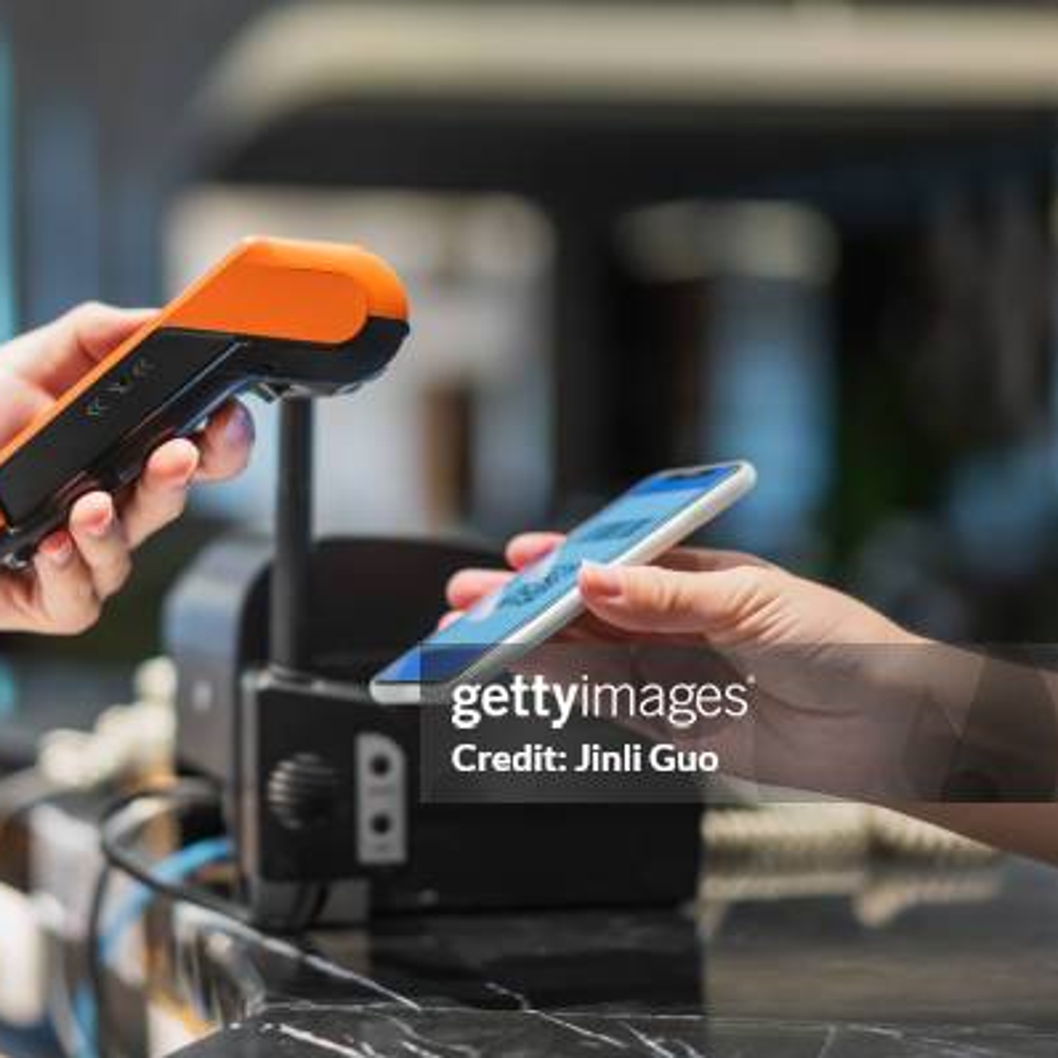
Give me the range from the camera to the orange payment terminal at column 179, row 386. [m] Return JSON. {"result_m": 0.962}
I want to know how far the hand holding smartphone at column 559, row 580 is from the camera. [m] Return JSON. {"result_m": 0.937}
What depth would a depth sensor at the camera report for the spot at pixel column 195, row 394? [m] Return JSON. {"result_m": 0.967}
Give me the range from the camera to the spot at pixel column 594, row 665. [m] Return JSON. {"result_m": 0.944}
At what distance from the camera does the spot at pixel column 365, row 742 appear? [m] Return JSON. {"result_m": 1.029}
